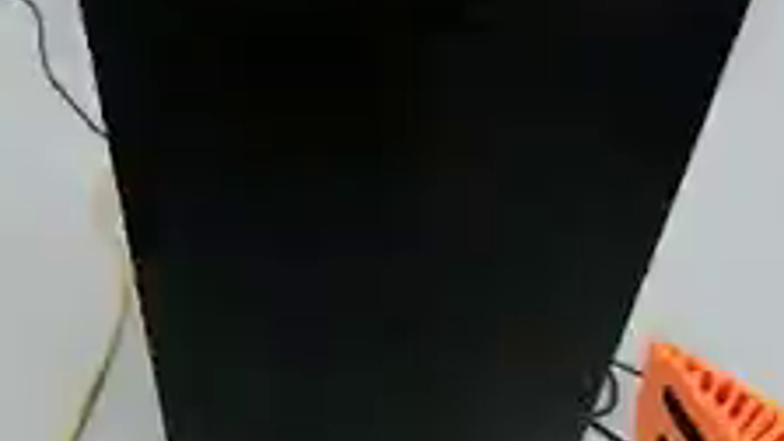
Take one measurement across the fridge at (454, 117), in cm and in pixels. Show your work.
Physical span ≈ 45.6 cm
Edge pixels: (105, 133), (713, 106)
Span in pixels = √((713 - 105)² + (133 - 106)²) = 609 px
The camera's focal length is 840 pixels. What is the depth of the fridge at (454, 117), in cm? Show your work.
Depth = focal length · physical span / span in pixels = 840 · 45.6 / 609 = 62.9 cm
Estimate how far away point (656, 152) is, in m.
0.653
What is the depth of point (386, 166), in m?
0.652
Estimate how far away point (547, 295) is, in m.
0.757
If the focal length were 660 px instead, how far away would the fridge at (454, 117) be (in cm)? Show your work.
Depth = focal length · physical span / span in pixels = 660 · 45.6 / 609 = 49.4 cm
